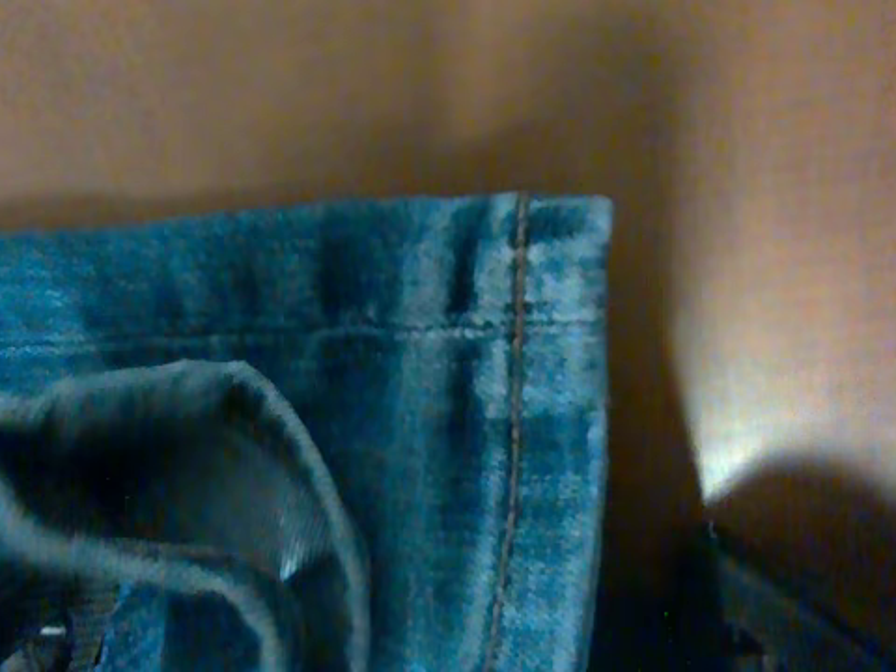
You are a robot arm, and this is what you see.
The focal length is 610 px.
Placing cropped thumbnails of the curled-up cuff at [163, 469] and the stitched hem at [516, 376] side by side in their original left-to-right order, which would be at the right end, the stitched hem at [516, 376] or the curled-up cuff at [163, 469]?
(A) the stitched hem (B) the curled-up cuff
A
To turn away from the curled-up cuff at [163, 469], should the wrist camera pan right or left?
(A) right (B) left
A
